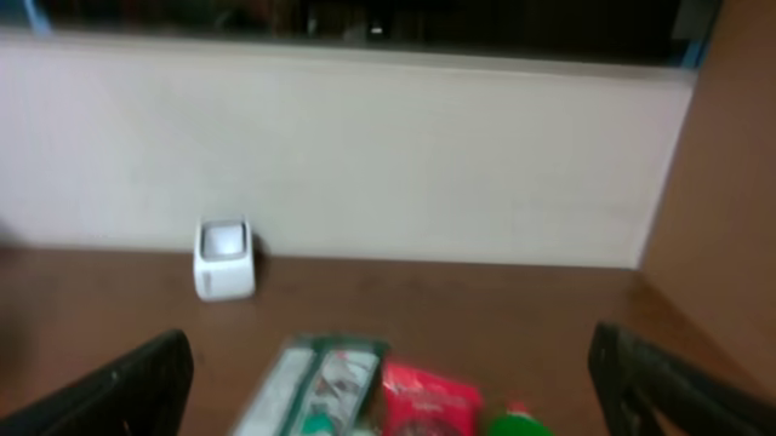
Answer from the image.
alignment move for the pale green packet at (308, 401)?
left: 83 millimetres, down: 287 millimetres
How big is the gap between the gripper tips and the red snack bag at (432, 403)?
approx. 372 millimetres
What is the distance between the camera and the pale green packet at (308, 401)?
approx. 423 millimetres
